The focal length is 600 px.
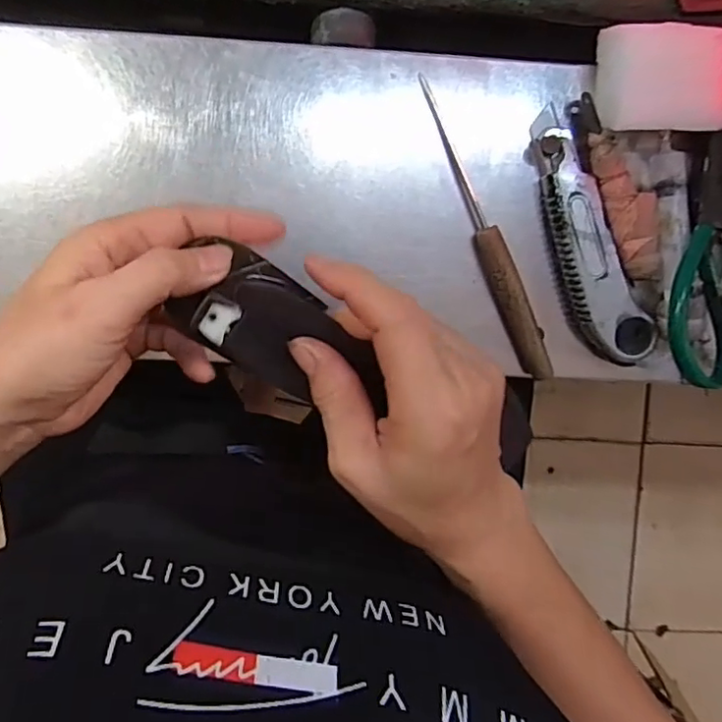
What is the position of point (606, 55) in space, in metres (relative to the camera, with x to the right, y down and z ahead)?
(0.148, -0.187, 0.362)

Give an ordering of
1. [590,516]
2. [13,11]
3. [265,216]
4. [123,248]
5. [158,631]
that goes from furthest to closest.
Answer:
[590,516]
[13,11]
[265,216]
[123,248]
[158,631]

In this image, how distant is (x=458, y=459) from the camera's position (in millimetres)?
241

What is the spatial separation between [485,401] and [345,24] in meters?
0.275

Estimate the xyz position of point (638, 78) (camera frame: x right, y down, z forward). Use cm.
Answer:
(16.0, -16.5, 34.8)

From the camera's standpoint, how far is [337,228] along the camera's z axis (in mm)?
372

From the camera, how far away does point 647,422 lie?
136.6 cm

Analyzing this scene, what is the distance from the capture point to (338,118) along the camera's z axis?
0.358m

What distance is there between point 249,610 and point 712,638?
1.523 m

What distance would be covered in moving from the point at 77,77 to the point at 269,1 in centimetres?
13.0

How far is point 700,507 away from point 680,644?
0.304m

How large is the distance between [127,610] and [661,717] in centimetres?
28.8

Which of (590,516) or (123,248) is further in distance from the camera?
(590,516)

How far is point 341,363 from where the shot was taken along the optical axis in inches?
10.25

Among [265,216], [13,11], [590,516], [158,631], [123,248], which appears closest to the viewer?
[158,631]

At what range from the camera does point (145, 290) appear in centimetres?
22.6

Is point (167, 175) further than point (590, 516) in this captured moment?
No

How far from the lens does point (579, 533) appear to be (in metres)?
1.325

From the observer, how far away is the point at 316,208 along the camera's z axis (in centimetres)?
36.8

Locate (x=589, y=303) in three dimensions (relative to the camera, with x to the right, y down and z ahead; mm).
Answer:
(140, -37, 380)

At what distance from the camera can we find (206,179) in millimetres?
355

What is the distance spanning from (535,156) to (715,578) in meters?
1.446

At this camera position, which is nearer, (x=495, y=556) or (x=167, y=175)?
(x=495, y=556)
